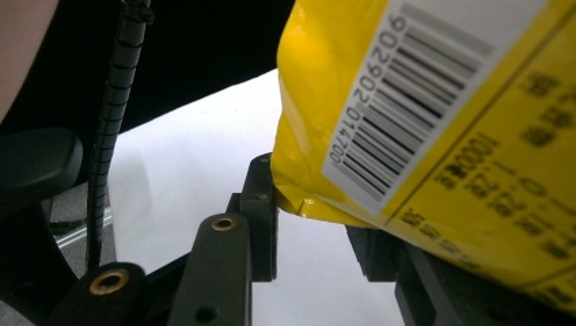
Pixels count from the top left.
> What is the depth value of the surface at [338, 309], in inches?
It's about 7.7in away.
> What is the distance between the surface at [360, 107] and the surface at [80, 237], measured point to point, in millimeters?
About 1359mm, straight-line.
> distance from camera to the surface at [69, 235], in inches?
The depth is 44.5in.
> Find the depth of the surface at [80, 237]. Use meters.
Around 1.115m.
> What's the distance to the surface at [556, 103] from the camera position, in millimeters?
45mm, roughly.
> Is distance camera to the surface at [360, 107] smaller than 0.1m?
yep
